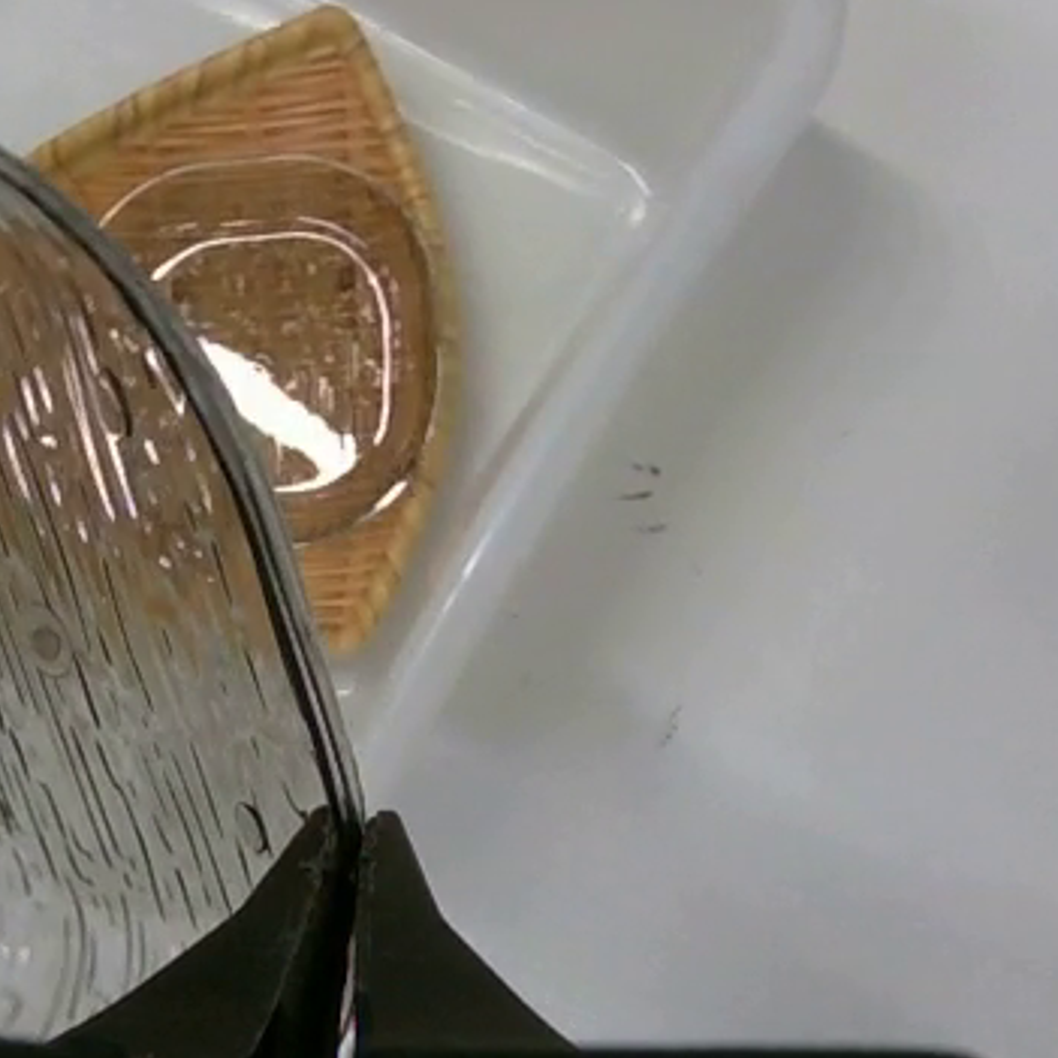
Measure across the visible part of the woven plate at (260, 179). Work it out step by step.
Actual size ≈ 17.7 cm
Edge pixels: (183, 74), (436, 488)
Apparent size = √((436 - 183)² + (488 - 74)²) = 485 px
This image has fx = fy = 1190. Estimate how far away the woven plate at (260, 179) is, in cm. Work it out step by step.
Distance from the camera = focal length · actual size / apparent size = 1190 · 17.7 / 485 = 43.4 cm
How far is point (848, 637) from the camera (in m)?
0.448
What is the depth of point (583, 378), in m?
0.334
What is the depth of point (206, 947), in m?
0.099
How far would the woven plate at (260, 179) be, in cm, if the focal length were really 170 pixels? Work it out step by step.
Distance from the camera = focal length · actual size / apparent size = 170 · 17.7 / 485 = 6.2 cm
